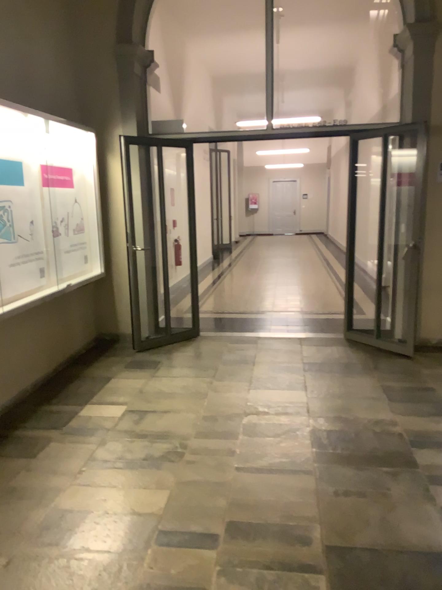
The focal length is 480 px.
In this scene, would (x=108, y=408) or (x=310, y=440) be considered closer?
(x=310, y=440)

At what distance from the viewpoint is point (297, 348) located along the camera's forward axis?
16.1ft

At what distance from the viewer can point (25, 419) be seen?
138 inches

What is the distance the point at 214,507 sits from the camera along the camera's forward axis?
2418 millimetres

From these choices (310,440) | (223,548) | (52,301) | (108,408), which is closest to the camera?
(223,548)

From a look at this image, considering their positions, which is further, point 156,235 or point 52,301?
point 156,235

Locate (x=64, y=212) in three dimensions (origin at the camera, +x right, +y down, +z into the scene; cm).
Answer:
(-136, -67, 420)

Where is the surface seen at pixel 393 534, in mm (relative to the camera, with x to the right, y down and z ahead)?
(781, 1106, 2168)

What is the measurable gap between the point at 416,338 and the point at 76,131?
3.74m

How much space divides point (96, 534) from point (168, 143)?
369cm

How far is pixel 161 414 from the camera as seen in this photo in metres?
3.47

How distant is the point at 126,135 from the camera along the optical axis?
4598 mm

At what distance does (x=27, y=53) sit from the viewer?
3732mm

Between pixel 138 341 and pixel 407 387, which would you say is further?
pixel 138 341

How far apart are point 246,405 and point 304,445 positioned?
2.21 ft

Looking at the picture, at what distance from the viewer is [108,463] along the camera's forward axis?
9.39 ft

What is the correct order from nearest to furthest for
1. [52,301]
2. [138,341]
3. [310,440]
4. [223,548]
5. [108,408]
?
[223,548]
[310,440]
[108,408]
[52,301]
[138,341]

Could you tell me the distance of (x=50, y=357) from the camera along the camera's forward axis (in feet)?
13.6

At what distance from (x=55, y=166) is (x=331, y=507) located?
10.9 feet

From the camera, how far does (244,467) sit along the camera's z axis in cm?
276

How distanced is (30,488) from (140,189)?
288 centimetres

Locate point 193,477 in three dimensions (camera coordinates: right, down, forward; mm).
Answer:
(-149, 1053, 2693)

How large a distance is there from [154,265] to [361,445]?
9.23 ft
